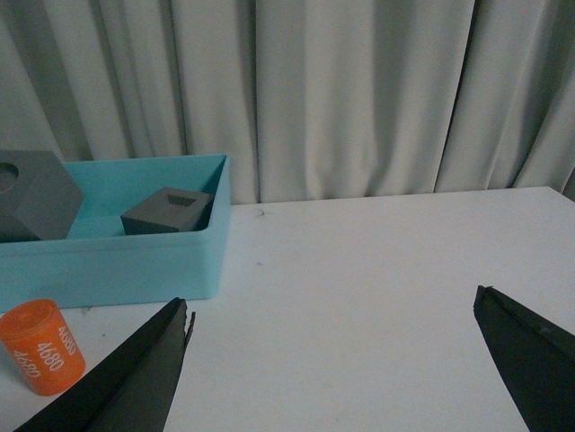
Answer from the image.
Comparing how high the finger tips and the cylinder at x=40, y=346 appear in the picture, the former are higher.
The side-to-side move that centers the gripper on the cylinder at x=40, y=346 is 22.3 centimeters left.
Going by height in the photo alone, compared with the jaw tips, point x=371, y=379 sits lower.
